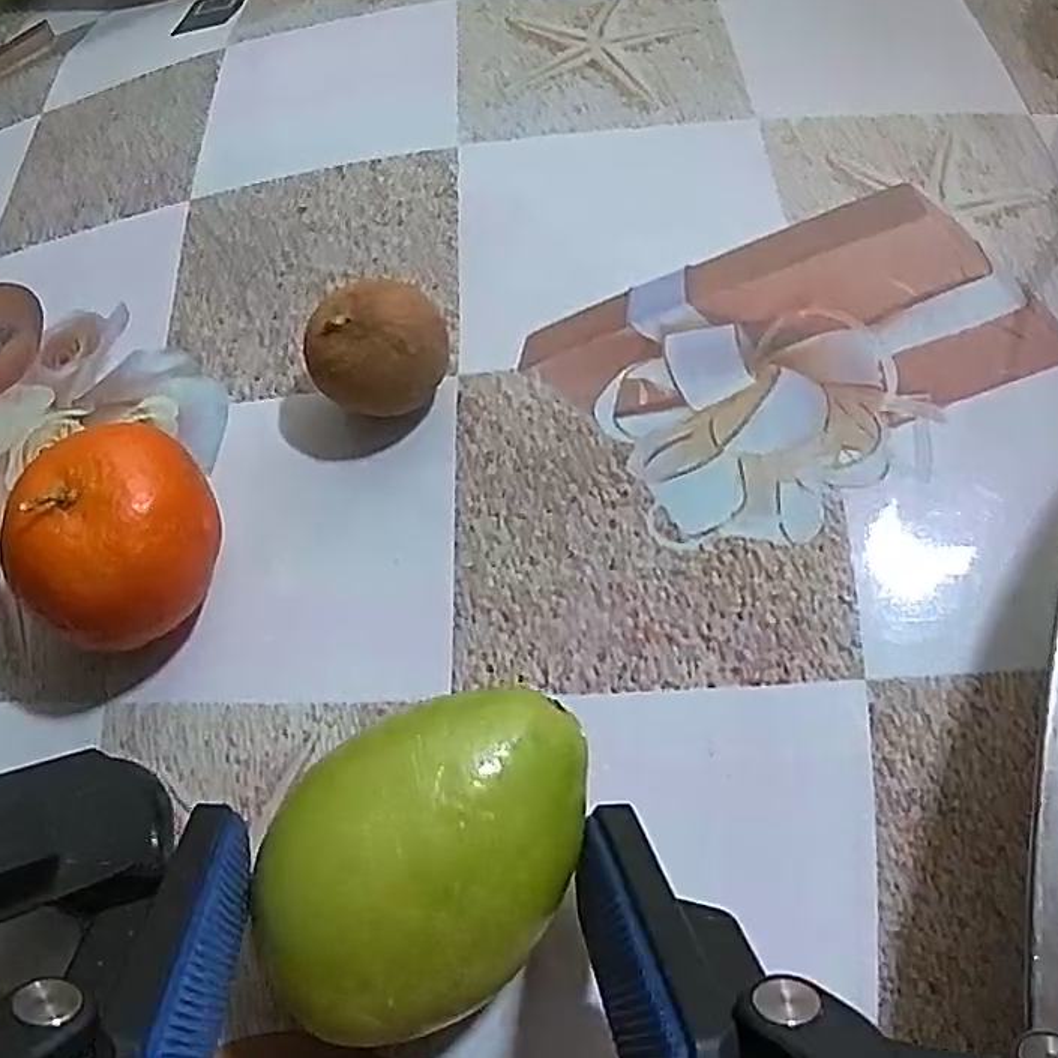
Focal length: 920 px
Please state which is smaller in reality, the green mango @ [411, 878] or the small brown fruit @ [378, 344].
(A) the green mango (B) the small brown fruit
B
Which direction in the image, down or up, should the green mango be moved toward the small brown fruit @ [378, 344]?
(A) down (B) up
B
